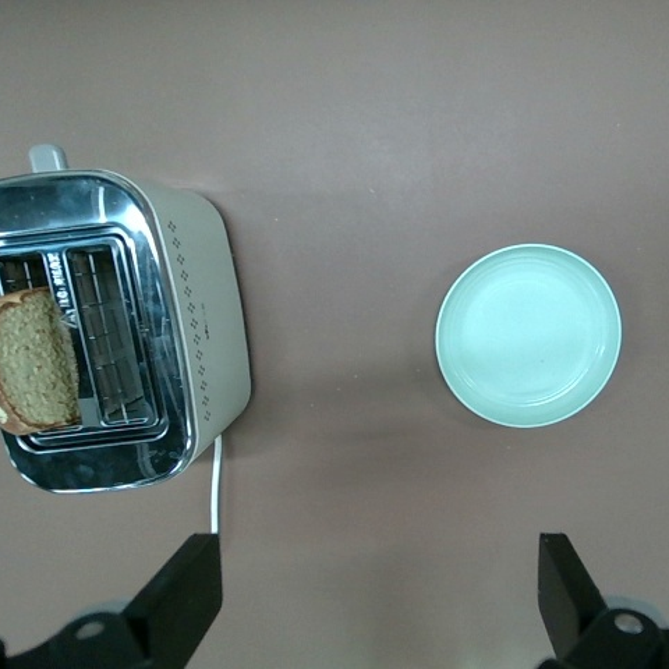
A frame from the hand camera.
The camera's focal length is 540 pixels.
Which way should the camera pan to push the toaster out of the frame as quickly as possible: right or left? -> Right
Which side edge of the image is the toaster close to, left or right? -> Left
